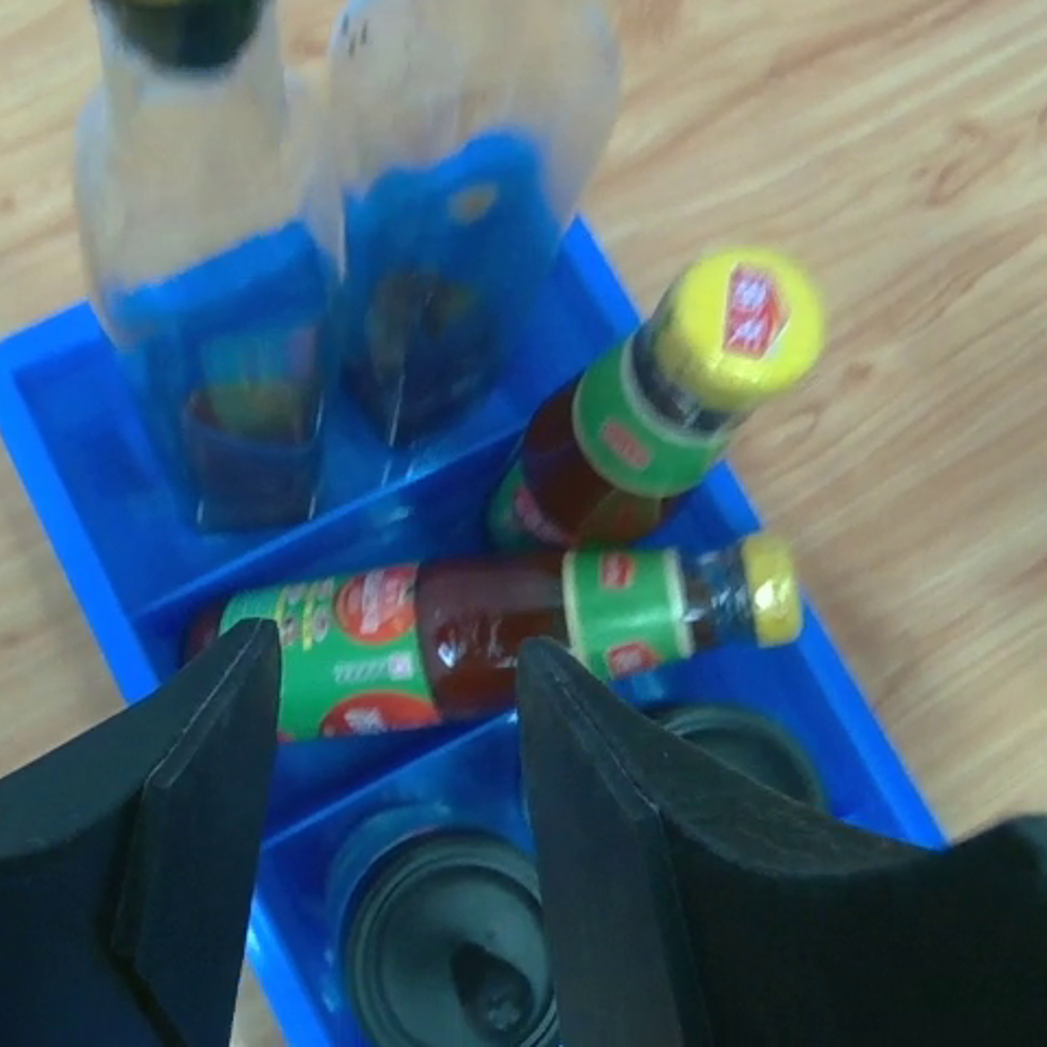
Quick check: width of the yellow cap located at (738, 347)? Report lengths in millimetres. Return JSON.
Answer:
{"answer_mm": 32}
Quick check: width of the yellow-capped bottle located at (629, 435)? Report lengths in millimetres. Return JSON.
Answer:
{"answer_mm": 37}
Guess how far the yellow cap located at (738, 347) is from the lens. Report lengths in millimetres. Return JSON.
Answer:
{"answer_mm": 188}
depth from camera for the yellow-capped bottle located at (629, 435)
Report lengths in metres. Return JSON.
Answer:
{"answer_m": 0.229}
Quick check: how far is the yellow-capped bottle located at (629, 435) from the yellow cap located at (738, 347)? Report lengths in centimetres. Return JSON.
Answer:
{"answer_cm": 4.5}
